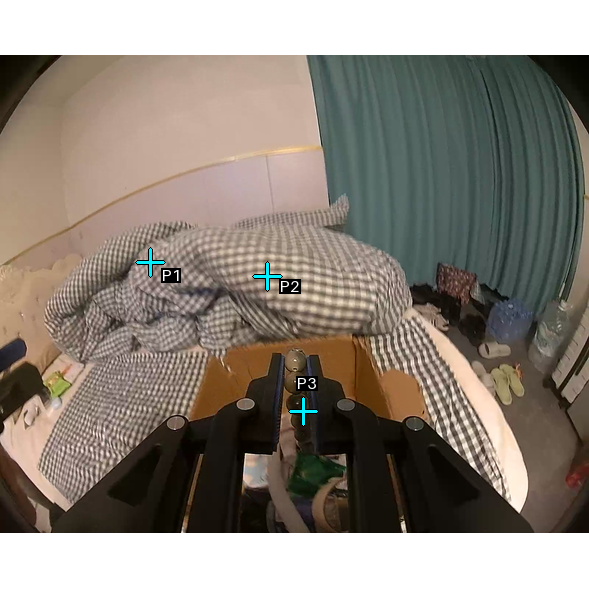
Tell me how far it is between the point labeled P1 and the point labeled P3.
Around 0.57 m.

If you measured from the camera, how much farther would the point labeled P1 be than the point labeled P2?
Around 0.12 m.

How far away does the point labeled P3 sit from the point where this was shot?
Around 0.12 m.

